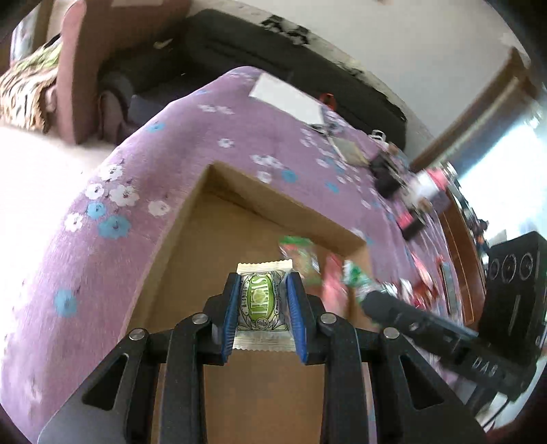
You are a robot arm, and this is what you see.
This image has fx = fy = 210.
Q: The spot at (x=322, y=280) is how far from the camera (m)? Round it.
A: The camera is 0.21 m from the spot at (x=322, y=280).
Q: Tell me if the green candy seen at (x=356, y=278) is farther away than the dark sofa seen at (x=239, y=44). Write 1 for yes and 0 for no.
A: 0
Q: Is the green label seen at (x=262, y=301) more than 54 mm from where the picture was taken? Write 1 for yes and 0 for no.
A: 1
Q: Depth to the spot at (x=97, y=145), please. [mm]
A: The spot at (x=97, y=145) sits about 913 mm away.
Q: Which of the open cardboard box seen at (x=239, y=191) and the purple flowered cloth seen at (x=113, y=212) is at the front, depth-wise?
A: That's the purple flowered cloth.
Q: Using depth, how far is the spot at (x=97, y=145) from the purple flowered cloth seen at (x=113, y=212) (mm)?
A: That's roughly 1258 mm.
